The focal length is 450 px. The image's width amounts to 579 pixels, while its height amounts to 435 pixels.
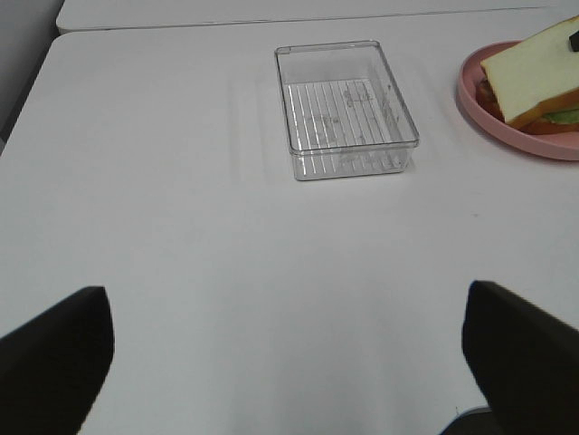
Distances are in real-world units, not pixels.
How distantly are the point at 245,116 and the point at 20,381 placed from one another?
1.600 feet

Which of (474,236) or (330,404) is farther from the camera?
(474,236)

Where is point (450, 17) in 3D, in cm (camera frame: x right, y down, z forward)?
(25.1, -27.9, 69.8)

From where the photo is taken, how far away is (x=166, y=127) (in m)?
0.54

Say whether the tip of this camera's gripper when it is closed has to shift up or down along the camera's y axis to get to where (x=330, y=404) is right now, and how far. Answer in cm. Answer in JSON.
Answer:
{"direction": "down", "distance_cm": 12.1}

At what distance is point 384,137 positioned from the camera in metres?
0.52

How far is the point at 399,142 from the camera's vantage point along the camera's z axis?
455mm

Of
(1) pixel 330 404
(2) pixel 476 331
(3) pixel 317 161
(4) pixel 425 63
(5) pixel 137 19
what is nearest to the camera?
(2) pixel 476 331

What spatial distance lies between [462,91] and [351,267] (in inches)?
11.17

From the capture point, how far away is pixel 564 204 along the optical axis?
0.46 metres

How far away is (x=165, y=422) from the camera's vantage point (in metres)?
0.33

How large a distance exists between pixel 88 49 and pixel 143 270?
398mm

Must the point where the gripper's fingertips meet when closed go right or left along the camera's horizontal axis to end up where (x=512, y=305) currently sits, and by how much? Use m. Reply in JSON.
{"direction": "right", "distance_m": 0.051}

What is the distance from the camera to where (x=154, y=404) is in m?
0.34

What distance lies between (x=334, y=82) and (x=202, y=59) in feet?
0.62

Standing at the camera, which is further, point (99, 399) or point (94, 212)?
point (94, 212)

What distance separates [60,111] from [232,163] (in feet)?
0.78

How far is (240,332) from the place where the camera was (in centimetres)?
37.0

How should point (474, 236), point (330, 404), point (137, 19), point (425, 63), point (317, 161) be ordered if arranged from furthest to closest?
point (137, 19)
point (425, 63)
point (317, 161)
point (474, 236)
point (330, 404)

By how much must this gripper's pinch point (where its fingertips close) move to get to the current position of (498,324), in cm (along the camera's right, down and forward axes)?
(4.9, -0.2, -1.6)

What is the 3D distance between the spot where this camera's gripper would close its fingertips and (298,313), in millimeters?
268

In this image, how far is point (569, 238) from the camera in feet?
1.41

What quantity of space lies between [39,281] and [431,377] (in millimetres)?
344

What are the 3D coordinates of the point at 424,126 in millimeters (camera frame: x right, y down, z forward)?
(164, -85, 536)

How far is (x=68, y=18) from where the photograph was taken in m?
0.70

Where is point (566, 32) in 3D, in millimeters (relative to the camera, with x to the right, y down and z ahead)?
(307, -182, 495)

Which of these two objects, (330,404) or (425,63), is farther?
(425,63)
